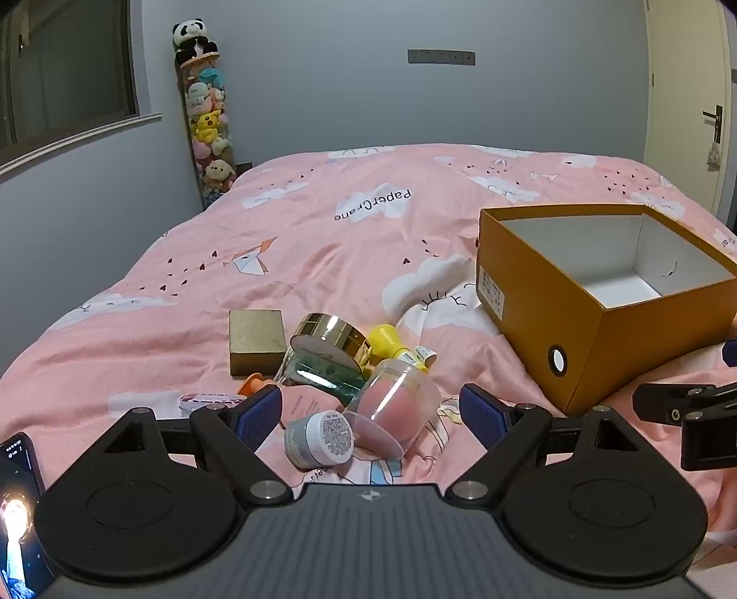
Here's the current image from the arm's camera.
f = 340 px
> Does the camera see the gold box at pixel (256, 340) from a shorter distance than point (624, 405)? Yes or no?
No.
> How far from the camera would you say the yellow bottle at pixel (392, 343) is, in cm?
36.9 cm.
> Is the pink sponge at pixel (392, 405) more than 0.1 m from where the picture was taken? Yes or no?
Yes.
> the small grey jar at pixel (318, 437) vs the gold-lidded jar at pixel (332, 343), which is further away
The gold-lidded jar.
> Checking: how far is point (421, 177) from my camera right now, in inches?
28.1 in.
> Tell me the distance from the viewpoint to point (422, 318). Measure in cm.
41.6 cm.
